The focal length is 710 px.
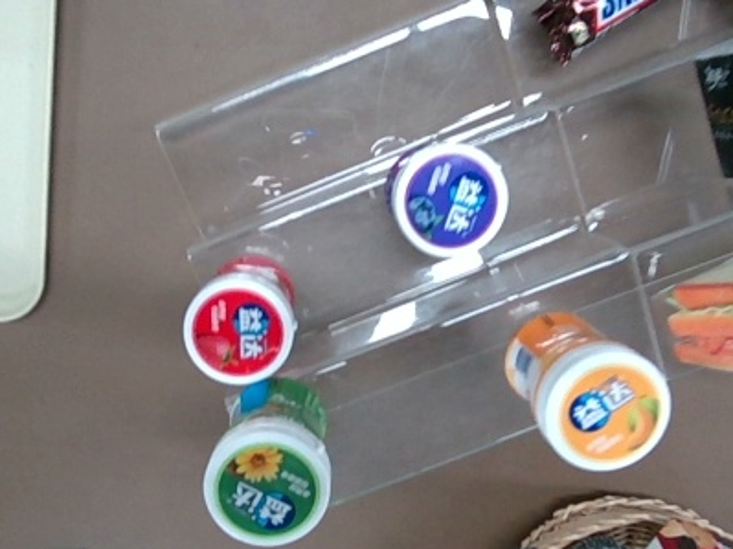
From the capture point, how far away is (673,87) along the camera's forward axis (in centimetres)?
50.6

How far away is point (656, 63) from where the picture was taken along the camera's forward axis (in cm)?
50.2

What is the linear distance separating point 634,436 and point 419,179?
0.151m

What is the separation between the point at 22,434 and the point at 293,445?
33.0 centimetres

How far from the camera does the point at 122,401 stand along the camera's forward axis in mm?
527

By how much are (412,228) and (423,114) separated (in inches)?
7.12

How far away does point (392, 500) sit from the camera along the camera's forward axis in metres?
0.551

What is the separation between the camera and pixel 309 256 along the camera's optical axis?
0.515 meters

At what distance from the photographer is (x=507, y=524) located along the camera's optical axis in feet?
1.837

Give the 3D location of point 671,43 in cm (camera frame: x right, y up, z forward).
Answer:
(21.0, 15.9, 50.1)

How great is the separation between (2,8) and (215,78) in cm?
14.8

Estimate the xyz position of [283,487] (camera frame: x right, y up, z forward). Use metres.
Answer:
(-0.036, -0.092, 0.300)

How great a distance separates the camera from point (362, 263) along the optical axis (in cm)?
51.7

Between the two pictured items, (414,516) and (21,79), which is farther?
(414,516)

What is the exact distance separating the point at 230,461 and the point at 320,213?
247 millimetres

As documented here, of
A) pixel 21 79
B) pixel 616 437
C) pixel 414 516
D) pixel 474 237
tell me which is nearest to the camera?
pixel 616 437

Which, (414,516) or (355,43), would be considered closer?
(355,43)

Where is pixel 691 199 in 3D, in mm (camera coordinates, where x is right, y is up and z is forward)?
(235, 54, 519)

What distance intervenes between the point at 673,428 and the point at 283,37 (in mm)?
416

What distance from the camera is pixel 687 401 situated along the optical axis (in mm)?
551

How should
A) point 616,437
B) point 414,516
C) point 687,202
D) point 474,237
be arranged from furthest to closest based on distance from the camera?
point 414,516, point 687,202, point 474,237, point 616,437

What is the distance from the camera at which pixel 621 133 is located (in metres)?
0.510

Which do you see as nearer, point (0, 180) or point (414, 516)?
point (0, 180)
